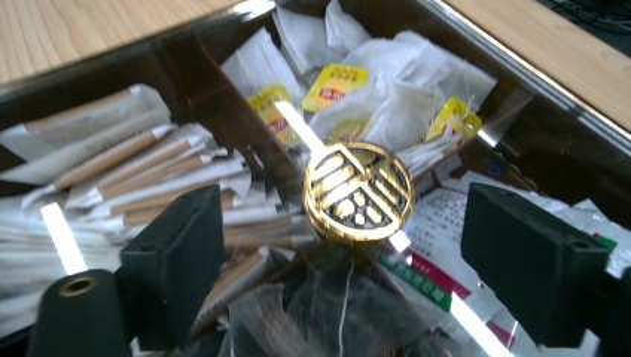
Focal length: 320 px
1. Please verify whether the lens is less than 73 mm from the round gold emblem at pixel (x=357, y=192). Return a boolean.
false
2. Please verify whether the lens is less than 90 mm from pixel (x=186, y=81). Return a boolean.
false
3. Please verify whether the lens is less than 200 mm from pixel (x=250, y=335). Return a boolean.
true
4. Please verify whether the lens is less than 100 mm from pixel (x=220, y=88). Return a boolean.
false
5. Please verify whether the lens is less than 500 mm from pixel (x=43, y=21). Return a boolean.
true
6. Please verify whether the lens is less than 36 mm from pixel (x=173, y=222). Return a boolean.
false
